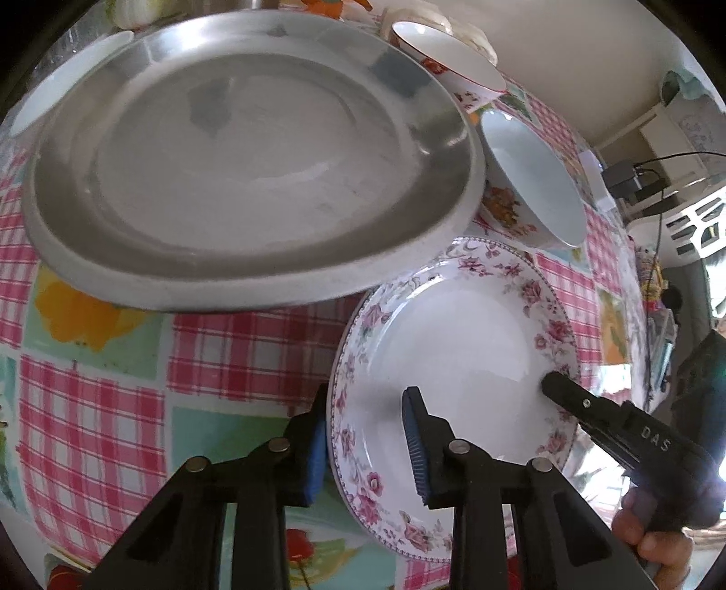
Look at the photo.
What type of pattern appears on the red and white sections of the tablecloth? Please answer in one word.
Checked

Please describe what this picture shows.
A black gripper is positioned around a white plate with a pink floral border, beside a large metal dish and several bowls on a colourful patterned tablecloth.

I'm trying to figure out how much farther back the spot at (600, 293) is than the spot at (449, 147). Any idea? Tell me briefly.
The spot at (600, 293) is 120 millimeters farther back.

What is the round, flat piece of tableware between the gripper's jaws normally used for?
Serving food

